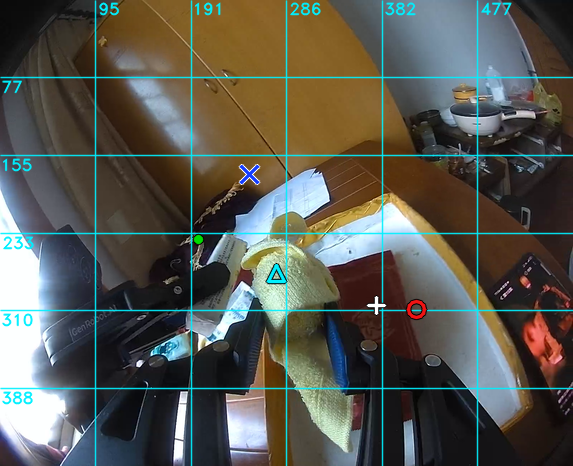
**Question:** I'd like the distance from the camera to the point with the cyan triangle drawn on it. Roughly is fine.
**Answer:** Around 10 centimetres.

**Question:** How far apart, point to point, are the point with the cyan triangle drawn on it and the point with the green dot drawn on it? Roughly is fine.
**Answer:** Around 50 centimetres.

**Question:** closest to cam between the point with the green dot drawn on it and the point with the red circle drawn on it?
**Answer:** The point with the red circle drawn on it.

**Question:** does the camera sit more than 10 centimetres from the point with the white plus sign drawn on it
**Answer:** Yes.

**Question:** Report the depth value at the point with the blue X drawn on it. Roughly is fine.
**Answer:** Around 68 centimetres.

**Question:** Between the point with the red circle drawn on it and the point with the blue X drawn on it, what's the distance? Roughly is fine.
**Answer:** Around 64 centimetres.

